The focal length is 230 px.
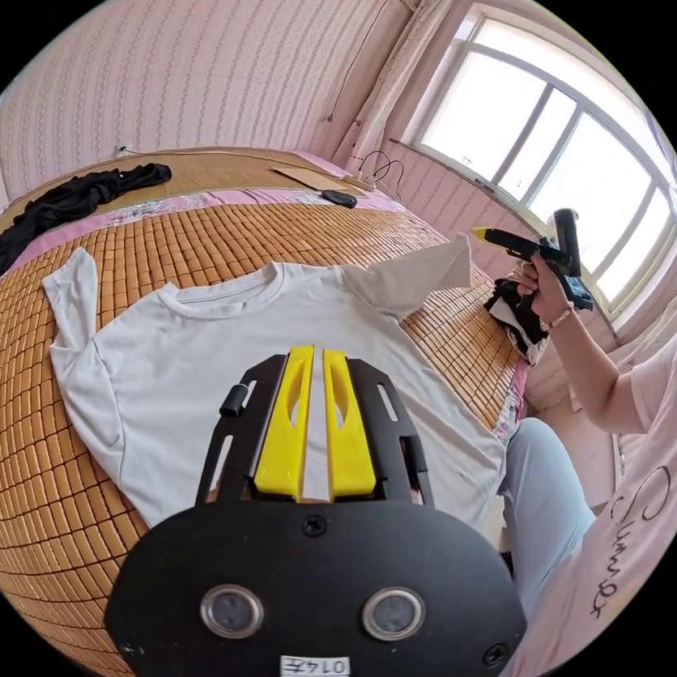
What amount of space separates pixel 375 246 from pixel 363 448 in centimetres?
74.1

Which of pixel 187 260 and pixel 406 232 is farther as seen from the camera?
pixel 406 232

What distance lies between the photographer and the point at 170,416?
22.4 cm

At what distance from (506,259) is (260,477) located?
1.884 metres

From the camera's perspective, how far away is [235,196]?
64.8cm

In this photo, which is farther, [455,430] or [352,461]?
[455,430]

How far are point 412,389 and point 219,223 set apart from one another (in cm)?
61.3

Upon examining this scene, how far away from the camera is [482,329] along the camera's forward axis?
2.154ft

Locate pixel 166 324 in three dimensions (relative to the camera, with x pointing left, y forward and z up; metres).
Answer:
(0.263, 0.289, 0.024)

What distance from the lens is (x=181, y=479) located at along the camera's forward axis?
0.188 m

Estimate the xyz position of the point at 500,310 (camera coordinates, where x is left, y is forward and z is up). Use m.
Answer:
(-0.596, 0.724, 0.106)

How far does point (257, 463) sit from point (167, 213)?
736 mm

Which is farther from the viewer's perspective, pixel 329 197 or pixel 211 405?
pixel 329 197

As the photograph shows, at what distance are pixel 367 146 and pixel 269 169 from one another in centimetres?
111.3

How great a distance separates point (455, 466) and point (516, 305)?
646 millimetres

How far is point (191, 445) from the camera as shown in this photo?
21.6 cm

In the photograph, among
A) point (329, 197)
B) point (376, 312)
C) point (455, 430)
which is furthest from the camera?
point (329, 197)

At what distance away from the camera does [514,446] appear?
16.80 inches

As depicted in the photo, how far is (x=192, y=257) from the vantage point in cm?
40.2

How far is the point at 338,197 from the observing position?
2.957 ft

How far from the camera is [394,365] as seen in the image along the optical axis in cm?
41.2

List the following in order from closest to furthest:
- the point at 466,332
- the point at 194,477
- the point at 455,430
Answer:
1. the point at 194,477
2. the point at 455,430
3. the point at 466,332

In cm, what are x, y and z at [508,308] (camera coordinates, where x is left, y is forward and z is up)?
(-62.2, 70.1, 11.4)
